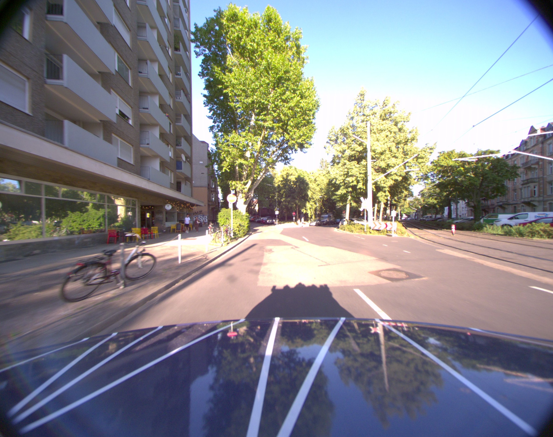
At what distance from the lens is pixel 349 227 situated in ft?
73.9

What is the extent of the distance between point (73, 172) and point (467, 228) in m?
33.4

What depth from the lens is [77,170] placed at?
778 centimetres

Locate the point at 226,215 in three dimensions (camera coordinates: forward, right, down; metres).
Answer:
(18.93, -5.01, -0.50)

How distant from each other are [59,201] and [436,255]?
16.5m

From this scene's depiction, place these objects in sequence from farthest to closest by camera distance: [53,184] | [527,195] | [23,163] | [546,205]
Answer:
[527,195], [546,205], [53,184], [23,163]

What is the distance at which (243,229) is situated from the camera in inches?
622

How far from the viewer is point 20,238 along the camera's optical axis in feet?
41.9

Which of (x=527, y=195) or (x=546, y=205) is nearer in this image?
(x=546, y=205)

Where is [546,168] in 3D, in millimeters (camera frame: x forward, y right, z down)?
(37273, 51691, -10106)

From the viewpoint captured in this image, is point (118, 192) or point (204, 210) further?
point (204, 210)

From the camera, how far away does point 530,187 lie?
40089 millimetres

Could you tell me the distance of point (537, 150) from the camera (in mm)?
39277

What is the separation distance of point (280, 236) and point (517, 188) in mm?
63785

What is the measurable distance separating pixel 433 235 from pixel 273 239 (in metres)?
14.7

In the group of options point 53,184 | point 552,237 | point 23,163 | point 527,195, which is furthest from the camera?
point 527,195

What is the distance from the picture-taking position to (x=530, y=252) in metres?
8.97

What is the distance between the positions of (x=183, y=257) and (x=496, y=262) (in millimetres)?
12096

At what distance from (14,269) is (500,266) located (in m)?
15.8

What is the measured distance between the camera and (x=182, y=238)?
15.1 metres

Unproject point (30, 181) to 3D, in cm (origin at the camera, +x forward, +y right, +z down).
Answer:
(739, -940, -151)

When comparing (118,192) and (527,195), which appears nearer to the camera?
(118,192)

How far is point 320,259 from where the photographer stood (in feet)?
26.3
